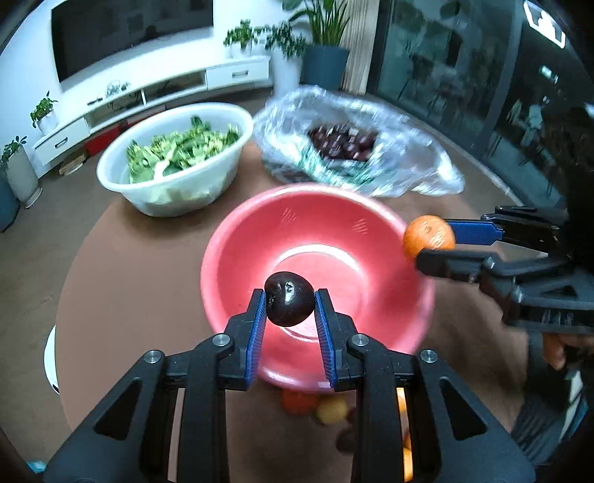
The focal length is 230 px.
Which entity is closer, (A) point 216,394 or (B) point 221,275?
(A) point 216,394

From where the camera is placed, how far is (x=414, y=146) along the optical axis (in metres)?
0.295

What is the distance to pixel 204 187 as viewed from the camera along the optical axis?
0.836 feet

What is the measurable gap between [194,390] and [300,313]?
7.0 cm

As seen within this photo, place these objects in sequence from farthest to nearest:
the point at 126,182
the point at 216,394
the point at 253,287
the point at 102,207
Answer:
1. the point at 102,207
2. the point at 126,182
3. the point at 253,287
4. the point at 216,394

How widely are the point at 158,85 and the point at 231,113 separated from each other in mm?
1682

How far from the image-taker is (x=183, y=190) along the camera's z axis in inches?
9.22

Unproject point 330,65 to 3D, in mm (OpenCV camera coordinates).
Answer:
(358, -1507, 1563)

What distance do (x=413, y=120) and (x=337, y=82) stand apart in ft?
2.695

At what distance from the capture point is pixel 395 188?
282 mm

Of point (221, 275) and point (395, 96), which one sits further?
point (395, 96)

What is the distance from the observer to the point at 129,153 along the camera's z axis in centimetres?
28.3

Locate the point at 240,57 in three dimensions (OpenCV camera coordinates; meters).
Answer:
(-0.388, -1.408, 1.340)

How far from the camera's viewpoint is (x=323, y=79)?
1661mm

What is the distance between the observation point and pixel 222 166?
24.9 centimetres

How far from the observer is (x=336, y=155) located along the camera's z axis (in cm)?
32.0

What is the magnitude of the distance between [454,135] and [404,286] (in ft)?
7.414

